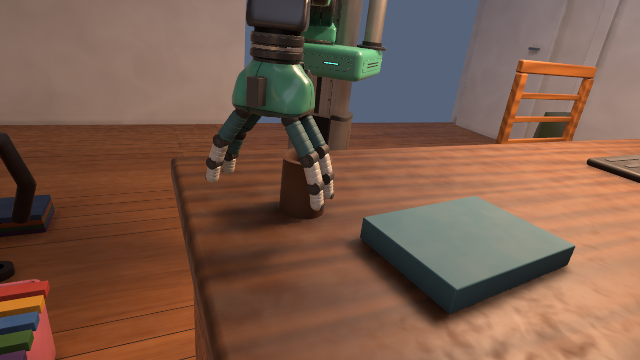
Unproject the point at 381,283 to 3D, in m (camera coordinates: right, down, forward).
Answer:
(0.069, 0.117, 0.415)

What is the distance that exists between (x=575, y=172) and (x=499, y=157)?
17.3 centimetres

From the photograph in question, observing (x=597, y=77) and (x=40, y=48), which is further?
(x=597, y=77)

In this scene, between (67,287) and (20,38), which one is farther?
(20,38)

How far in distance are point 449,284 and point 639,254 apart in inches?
14.90

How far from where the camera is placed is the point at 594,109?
11.685ft

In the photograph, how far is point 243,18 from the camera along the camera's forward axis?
354.7 cm

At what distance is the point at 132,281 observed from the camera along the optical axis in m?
1.489

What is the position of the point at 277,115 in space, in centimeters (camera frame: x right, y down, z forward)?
(-4.7, -7.2, 41.0)

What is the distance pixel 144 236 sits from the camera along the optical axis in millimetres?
1794

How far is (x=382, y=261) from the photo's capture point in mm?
456

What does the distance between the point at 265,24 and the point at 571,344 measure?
440 millimetres

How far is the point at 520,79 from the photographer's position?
57.23 inches

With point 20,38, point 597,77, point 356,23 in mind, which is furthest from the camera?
point 597,77

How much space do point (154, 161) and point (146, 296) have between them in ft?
4.953

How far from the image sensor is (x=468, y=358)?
1.078 feet

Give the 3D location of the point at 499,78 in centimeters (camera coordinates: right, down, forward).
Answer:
(213.1, -120.5, 437.3)

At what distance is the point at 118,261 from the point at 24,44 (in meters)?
2.482

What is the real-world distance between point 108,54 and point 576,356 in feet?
12.344

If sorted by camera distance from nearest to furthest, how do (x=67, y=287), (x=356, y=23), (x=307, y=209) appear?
(x=307, y=209) → (x=356, y=23) → (x=67, y=287)

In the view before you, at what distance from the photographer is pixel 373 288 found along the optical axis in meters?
0.406

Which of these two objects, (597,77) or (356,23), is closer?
(356,23)

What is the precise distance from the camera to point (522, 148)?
1.067 metres
